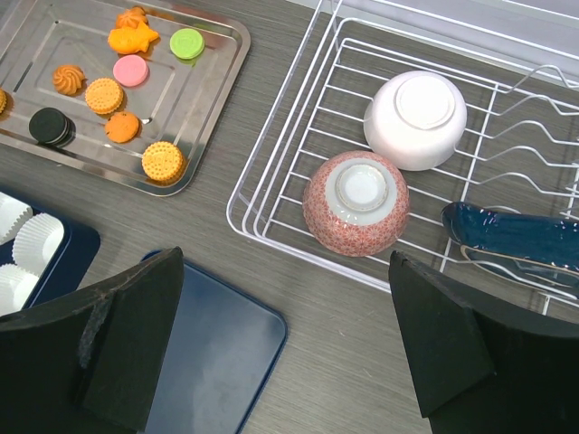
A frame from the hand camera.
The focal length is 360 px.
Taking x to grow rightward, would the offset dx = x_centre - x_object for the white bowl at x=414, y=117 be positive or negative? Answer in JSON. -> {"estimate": "negative"}
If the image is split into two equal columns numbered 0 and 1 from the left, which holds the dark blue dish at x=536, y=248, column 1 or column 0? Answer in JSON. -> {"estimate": "column 1"}
